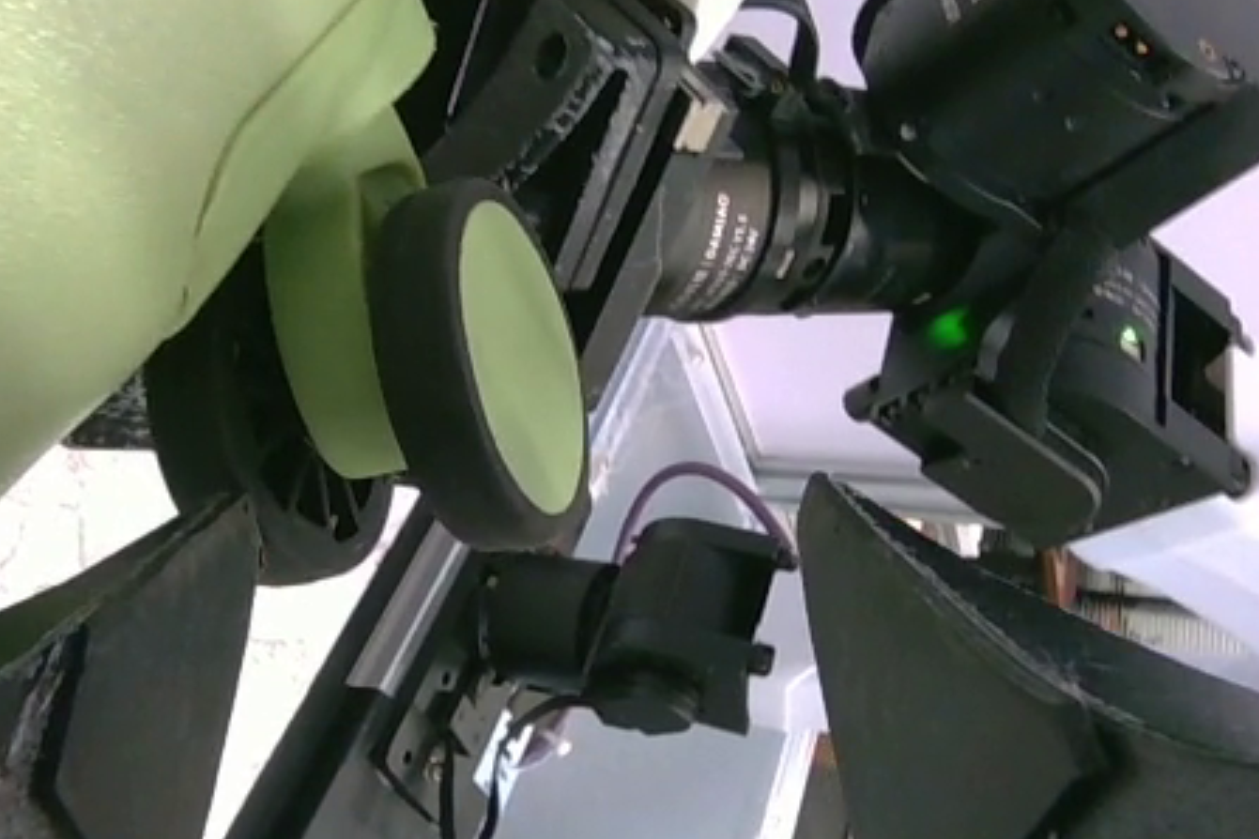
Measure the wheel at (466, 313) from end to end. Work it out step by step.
Physical span ≈ 4.9 cm
Opposite edges: (441, 184), (514, 548)
Span in pixels = √((514 - 441)² + (548 - 184)²) = 371 px
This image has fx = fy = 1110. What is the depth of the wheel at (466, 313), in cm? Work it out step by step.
Distance = focal length × physical span / span in pixels = 1110 × 4.9 / 371 = 14.7 cm
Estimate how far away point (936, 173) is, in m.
0.238
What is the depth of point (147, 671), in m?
0.107
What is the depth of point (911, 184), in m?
0.250
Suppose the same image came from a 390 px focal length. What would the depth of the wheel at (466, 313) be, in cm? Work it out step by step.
Distance = focal length × physical span / span in pixels = 390 × 4.9 / 371 = 5.2 cm
